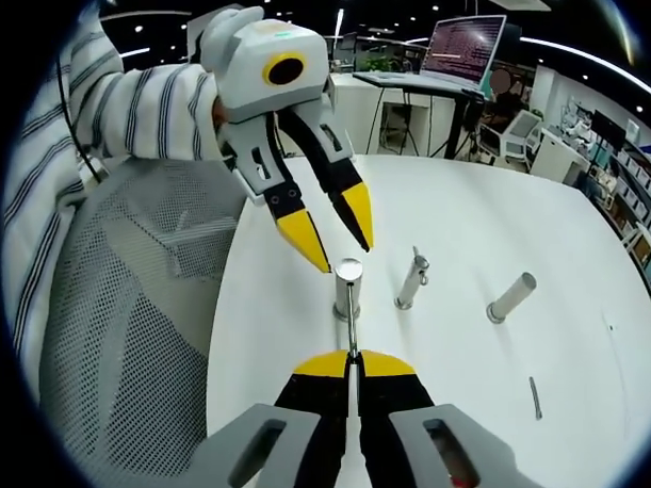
Query: which one closer to camera, the surface at (x=346, y=111) or the surface at (x=357, y=427)?
Result: From the camera's viewpoint, the closer of the surface at (x=346, y=111) and the surface at (x=357, y=427) is the surface at (x=357, y=427).
Query: How far away from the viewer does the surface at (x=299, y=196) sit? Report lengths in centimetres.
Result: Looking through the camera, the surface at (x=299, y=196) is about 14.7 cm away.
Query: Depth of the surface at (x=282, y=380) from the viewer? Report lengths in centimetres.
Result: From the viewpoint of this photo, the surface at (x=282, y=380) is 16.0 cm away.
Query: What's the as-the-crow-flies distance from the surface at (x=282, y=380) to the surface at (x=346, y=111)? Report lengths in centimetres.
Result: A string stretched from the surface at (x=282, y=380) to the surface at (x=346, y=111) would measure 191.3 cm.
